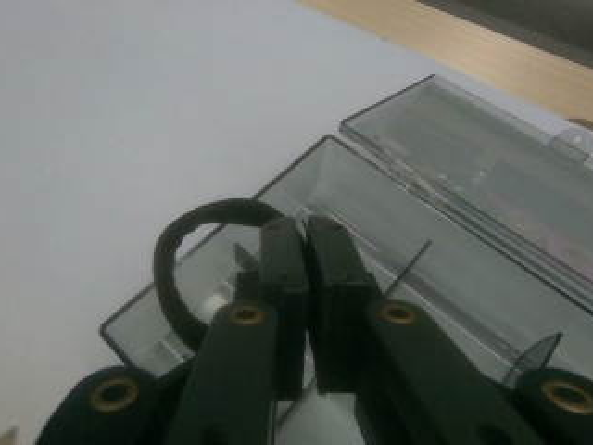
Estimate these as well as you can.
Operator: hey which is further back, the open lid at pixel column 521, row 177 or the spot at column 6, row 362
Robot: The open lid at pixel column 521, row 177.
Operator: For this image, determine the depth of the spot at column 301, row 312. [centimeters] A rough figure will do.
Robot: 7cm.
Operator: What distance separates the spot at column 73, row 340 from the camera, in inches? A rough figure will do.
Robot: 7in.
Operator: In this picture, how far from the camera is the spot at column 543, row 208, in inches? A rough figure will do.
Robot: 9in.
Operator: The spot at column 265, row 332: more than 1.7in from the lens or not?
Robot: Yes.
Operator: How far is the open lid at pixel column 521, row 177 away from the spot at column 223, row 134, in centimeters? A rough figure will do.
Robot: 17cm.
